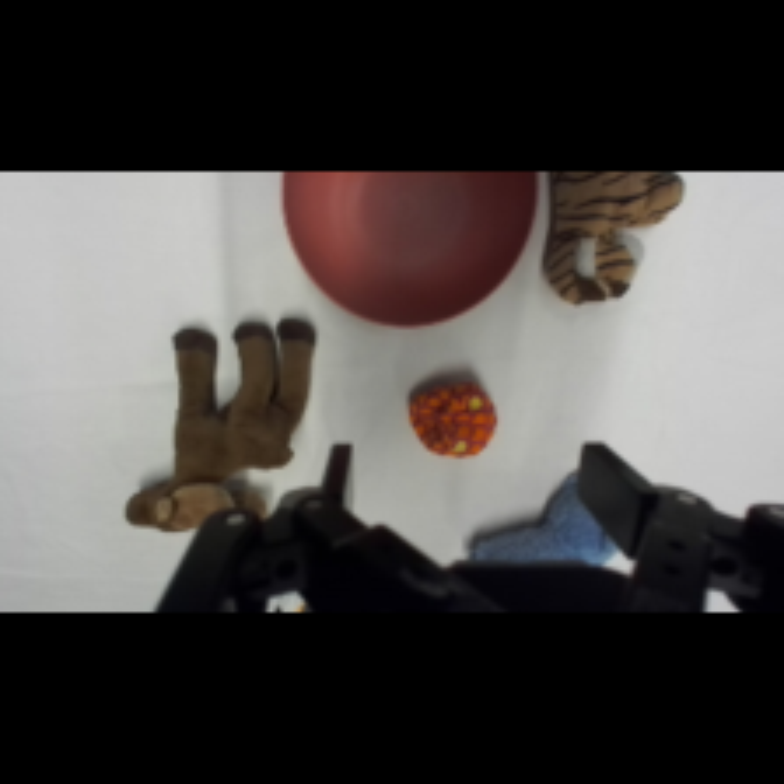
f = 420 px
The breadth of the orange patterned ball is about 2.9 inches.
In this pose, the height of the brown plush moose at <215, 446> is 2.7 inches.
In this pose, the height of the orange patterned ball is 2.0 inches.
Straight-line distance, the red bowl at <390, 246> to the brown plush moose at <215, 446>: 8.7 inches.
